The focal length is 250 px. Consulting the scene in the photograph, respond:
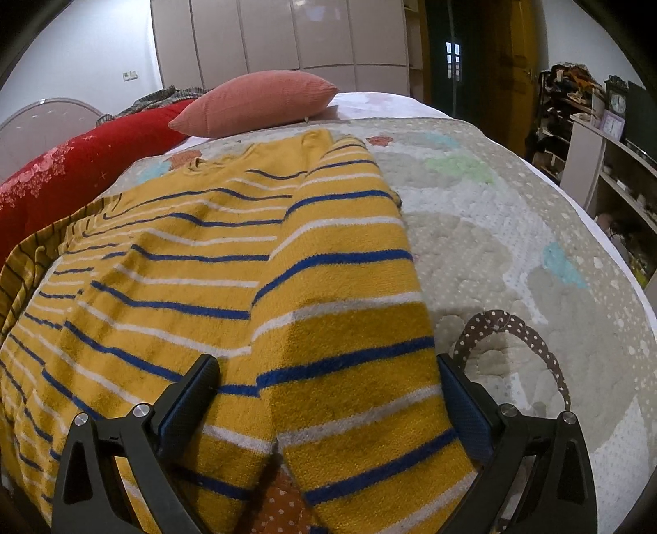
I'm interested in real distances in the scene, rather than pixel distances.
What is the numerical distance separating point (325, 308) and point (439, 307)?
6.4 centimetres

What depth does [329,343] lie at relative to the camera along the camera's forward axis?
0.087 metres

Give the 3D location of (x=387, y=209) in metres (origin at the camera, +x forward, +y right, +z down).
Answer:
(0.126, 0.033, -0.038)

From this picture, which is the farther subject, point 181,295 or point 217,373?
point 181,295

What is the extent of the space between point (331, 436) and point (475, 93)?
345.6 cm

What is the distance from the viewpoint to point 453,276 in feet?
0.433

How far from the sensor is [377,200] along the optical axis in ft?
0.421

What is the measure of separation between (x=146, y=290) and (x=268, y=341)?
0.114 m

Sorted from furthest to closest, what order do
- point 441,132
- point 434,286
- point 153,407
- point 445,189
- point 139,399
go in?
point 441,132
point 445,189
point 434,286
point 139,399
point 153,407

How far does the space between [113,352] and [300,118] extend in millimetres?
595

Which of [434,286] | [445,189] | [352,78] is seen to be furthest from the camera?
[352,78]

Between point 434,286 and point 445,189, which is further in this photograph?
point 445,189

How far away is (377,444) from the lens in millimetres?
71

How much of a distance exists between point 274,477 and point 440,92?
330.2 centimetres

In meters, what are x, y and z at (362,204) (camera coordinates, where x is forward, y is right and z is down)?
(0.125, 0.020, -0.041)

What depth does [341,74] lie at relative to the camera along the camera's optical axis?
1.481m

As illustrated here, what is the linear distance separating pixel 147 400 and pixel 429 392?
126 millimetres

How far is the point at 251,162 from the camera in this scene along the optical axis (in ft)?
0.934

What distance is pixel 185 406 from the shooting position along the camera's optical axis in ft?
0.243

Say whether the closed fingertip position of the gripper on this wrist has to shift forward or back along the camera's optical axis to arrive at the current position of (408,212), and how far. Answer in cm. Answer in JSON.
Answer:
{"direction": "forward", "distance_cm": 5.2}

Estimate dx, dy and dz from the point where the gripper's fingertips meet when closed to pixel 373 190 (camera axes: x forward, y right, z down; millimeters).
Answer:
(4, 27, -89)

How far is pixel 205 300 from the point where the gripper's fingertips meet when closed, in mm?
73

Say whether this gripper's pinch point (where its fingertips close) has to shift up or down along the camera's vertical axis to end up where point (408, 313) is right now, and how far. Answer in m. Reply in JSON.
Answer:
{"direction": "up", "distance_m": 0.024}

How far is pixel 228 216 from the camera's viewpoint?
0.192 meters

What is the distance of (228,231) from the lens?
175 mm

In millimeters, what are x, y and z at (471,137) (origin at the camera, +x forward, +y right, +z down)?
(335, 261, -258)

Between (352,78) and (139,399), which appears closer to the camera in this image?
(139,399)
